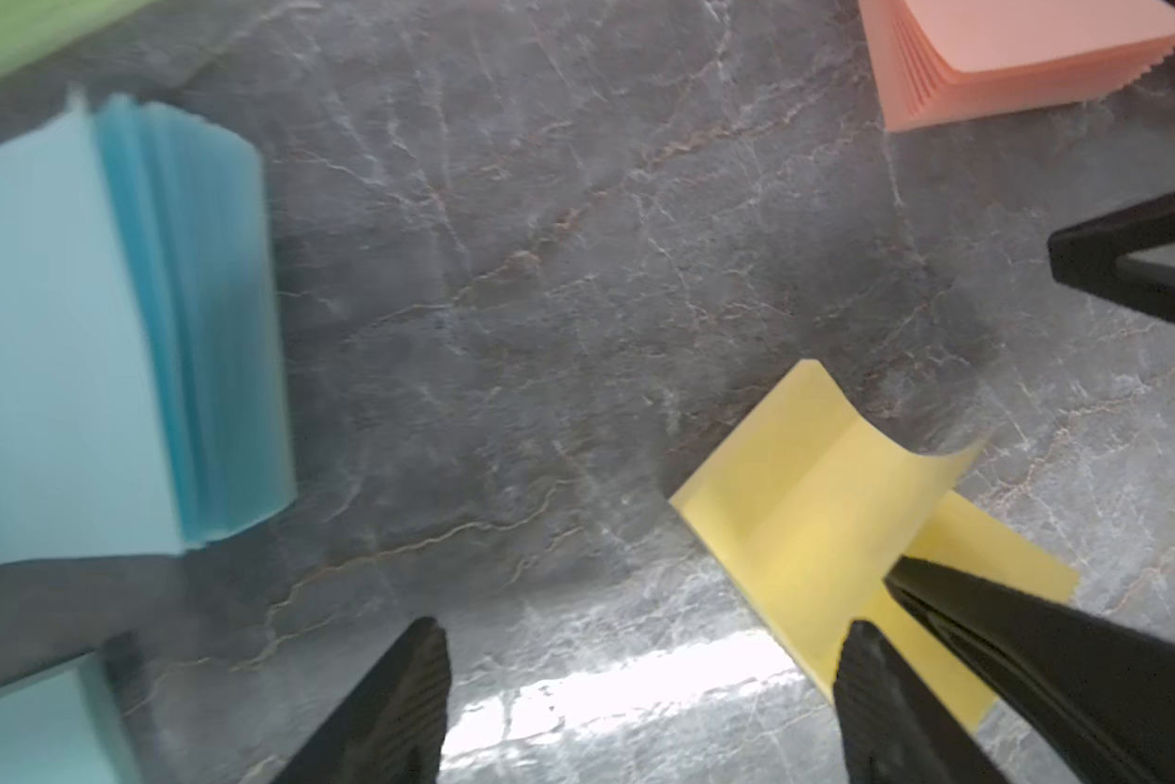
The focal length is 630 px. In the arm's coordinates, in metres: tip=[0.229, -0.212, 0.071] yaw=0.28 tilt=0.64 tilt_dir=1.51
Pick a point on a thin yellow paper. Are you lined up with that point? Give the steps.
Thin yellow paper: pixel (808, 502)
Going straight down, the gripper lands at: (572, 551)
Error right in the picture ~ 0.058 m
Error up in the picture ~ 0.010 m
Picture right, in the arm's axes = (cos(yaw), sin(yaw)) = (cos(0.28), sin(0.28)) = (0.961, 0.276)
Picture up, in the arm's axes = (-sin(yaw), cos(yaw)) = (-0.276, 0.961)
Move = error right * picture right + error up * picture up = 0.058 * (0.961, 0.276) + 0.010 * (-0.276, 0.961) = (0.053, 0.026) m
Goal = tip + move = (0.229, -0.212) + (0.053, 0.026) = (0.282, -0.186) m
Distance to move = sqrt(0.053**2 + 0.026**2) = 0.059 m
Lined up (within 0.02 m)? 0.059 >= 0.02, so no
